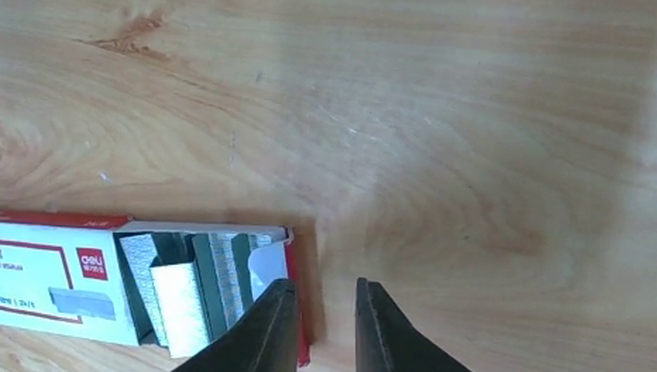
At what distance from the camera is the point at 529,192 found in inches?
5.22

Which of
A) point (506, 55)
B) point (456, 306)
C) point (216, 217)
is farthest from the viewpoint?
point (216, 217)

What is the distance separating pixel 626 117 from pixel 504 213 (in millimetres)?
32

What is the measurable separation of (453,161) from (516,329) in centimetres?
4.4

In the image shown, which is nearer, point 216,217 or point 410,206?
point 410,206

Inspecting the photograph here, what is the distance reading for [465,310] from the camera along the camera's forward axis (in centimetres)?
14.7

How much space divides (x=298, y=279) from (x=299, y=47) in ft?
0.202

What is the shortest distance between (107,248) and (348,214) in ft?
0.239

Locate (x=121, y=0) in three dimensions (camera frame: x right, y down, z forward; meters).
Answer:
(-0.053, -0.047, 0.157)

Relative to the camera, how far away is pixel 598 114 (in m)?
0.122

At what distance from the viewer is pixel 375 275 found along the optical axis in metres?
0.154

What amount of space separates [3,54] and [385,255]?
12.7 centimetres

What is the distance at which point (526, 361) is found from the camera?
0.477ft

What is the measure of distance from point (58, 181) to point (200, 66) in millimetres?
68

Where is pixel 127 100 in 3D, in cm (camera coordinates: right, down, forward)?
(-5.5, -2.3, 16.7)

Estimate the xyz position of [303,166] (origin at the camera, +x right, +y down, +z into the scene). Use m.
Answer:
(-0.006, -0.005, 0.152)

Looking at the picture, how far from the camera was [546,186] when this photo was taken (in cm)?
13.1

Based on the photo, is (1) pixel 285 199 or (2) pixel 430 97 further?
(1) pixel 285 199

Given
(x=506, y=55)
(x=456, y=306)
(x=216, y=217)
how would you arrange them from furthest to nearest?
(x=216, y=217), (x=456, y=306), (x=506, y=55)

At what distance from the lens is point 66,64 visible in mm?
171

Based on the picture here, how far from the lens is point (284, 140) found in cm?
15.2

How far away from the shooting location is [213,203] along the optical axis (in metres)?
0.167

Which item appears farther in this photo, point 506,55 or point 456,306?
point 456,306
